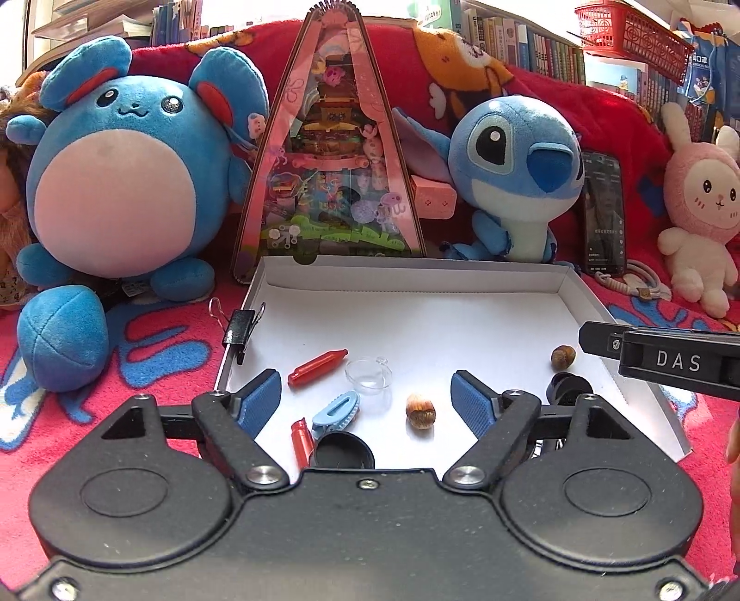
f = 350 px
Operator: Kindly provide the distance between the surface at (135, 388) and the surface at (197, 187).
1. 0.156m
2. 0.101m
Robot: 1
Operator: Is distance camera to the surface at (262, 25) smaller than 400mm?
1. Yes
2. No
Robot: 1
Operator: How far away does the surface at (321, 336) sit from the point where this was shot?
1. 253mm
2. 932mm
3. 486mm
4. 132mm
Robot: 1
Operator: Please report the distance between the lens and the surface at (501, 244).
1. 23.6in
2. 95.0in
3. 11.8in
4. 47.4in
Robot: 3
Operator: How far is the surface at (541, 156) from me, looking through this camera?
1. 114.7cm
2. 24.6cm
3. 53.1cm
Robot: 2
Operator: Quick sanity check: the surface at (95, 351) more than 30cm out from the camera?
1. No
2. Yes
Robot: 1
